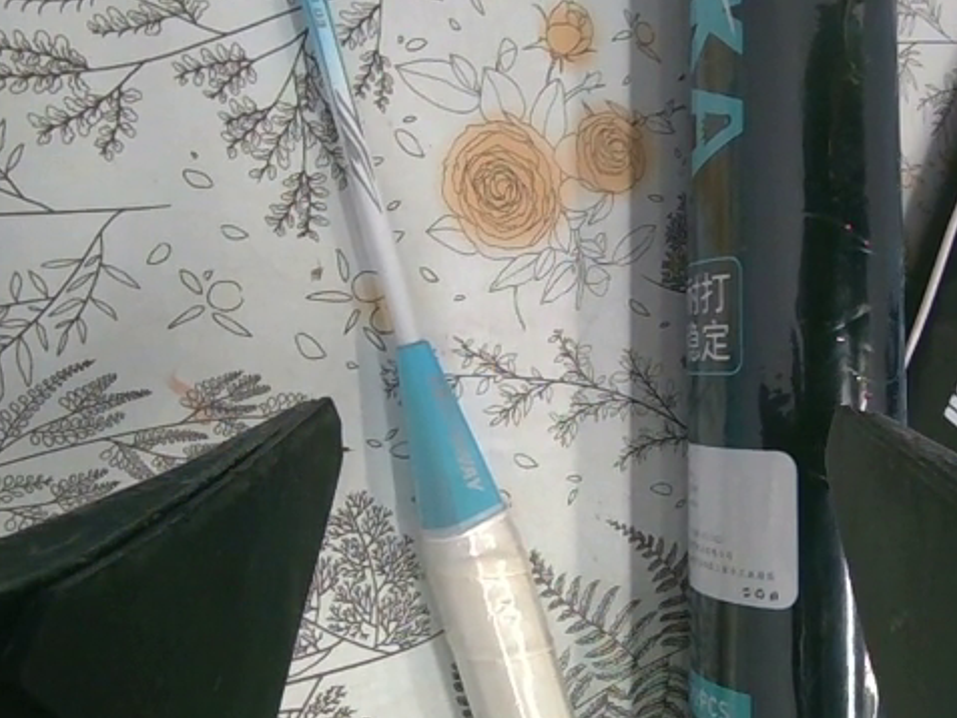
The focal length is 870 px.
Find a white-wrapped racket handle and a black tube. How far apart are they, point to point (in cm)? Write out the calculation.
White-wrapped racket handle: pixel (488, 604), depth: about 21.9 cm
Black tube: pixel (795, 293), depth: about 24.5 cm
Gap across the image: about 11.6 cm
Depth gap = 24.5 - 21.9 = 2.6 cm
Straight-line distance = sqrt(gap across the image^2 + depth gap^2) = sqrt(11.6^2 + 2.6^2) = 11.9 cm
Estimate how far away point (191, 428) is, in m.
0.207
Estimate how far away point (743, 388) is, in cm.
24.7
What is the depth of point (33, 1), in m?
0.194
